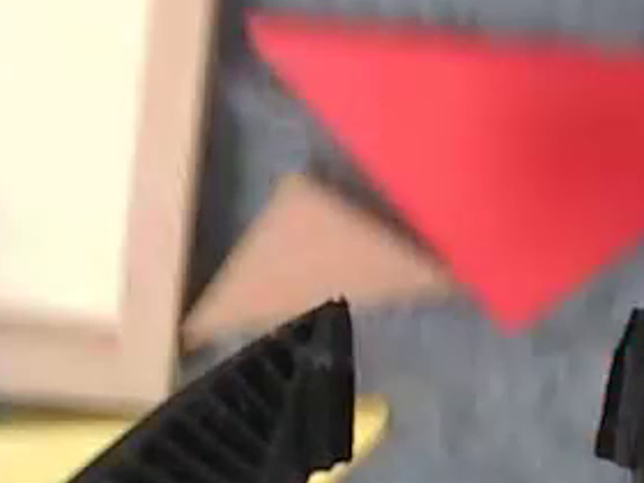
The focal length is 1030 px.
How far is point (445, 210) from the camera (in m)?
0.171
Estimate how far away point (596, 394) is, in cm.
18.5
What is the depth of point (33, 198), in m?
0.173
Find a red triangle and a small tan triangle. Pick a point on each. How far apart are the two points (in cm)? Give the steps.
Red triangle: at (532, 159), depth ≈ 17.0 cm
Small tan triangle: at (311, 251), depth ≈ 16.9 cm
Offset across the image ≈ 3.9 cm
Depth offset = 17.0 − 16.9 = 0.1 cm
Distance = √(offset across the image² + depth offset²) = √(3.9² + 0.1²) = 3.9 cm
